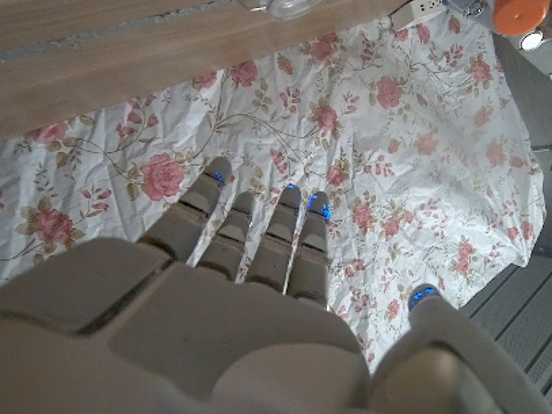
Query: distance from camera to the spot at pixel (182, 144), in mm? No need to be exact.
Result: 621
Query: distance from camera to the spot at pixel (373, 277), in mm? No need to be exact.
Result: 764
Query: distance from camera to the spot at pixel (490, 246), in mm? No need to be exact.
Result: 941
